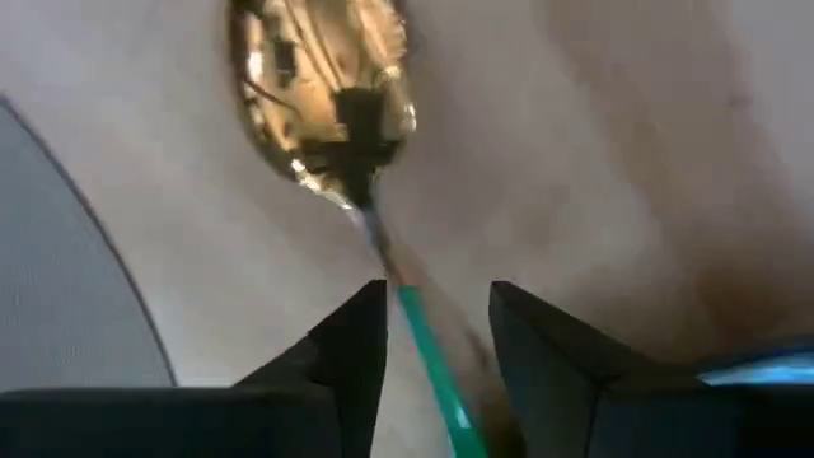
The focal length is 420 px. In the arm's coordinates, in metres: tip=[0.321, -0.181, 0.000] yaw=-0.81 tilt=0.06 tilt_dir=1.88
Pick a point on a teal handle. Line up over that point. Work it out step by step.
Teal handle: pixel (464, 437)
Where the gripper would land: (443, 285)
Gap right in the picture: about 0.008 m
Gap up in the picture: about -0.058 m
Picture right, in the arm's axes = (cos(yaw), sin(yaw)) = (cos(-0.81), sin(-0.81)) = (0.689, -0.724)
Picture up, in the arm's axes = (-sin(yaw), cos(yaw)) = (0.724, 0.689)
Move = gap right * picture right + gap up * picture up = 0.008 * (0.689, -0.724) + (-0.058) * (0.724, 0.689) = (-0.036, -0.046) m
Target = tip + move = (0.321, -0.181) + (-0.036, -0.046) = (0.285, -0.227) m
Distance to move = sqrt((-0.036)^2 + (-0.046)^2) = 0.058 m
Lined up before the move (within 0.02 m)? 0.058 >= 0.02, so no
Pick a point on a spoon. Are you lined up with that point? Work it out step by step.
Spoon: pixel (318, 48)
Where the gripper would land: (443, 285)
Gap right in the picture: about -0.029 m
Gap up in the picture: about 0.061 m
Picture right, in the arm's axes = (cos(yaw), sin(yaw)) = (cos(-0.81), sin(-0.81)) = (0.689, -0.724)
Picture up, in the arm's axes = (-sin(yaw), cos(yaw)) = (0.724, 0.689)
Move = gap right * picture right + gap up * picture up = -0.029 * (0.689, -0.724) + 0.061 * (0.724, 0.689) = (0.024, 0.063) m
Target = tip + move = (0.321, -0.181) + (0.024, 0.063) = (0.345, -0.118) m
Distance to move = sqrt(0.024^2 + 0.063^2) = 0.067 m
Lined up (within 0.02 m)? 0.067 >= 0.02, so no
